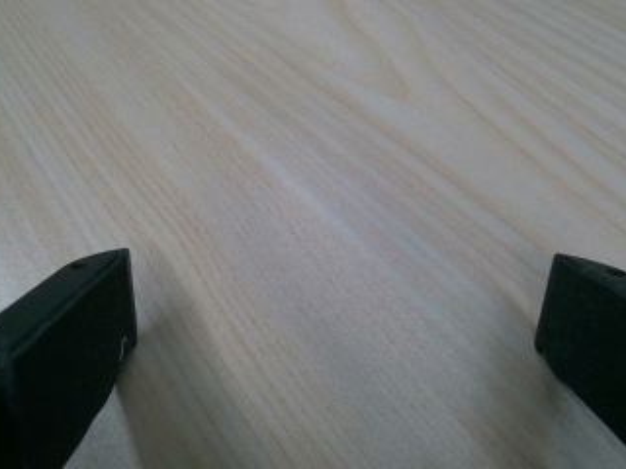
[INFO] distance camera to pixel (259, 194): 11.6 cm
[INFO] camera-to-pixel (343, 85) distance: 13.6 cm
[INFO] range to pixel (411, 337): 10.0 cm
[INFO] greater camera distance (pixel (312, 202), pixel (562, 260)): pixel (312, 202)
[INFO] 3D dist pixel (411, 337) to pixel (312, 202): 4.3 cm
[INFO] pixel (464, 22) camera depth: 15.2 cm
[INFO] measured depth of pixel (353, 335): 9.9 cm
[INFO] est. distance pixel (353, 335) to pixel (259, 194): 4.5 cm
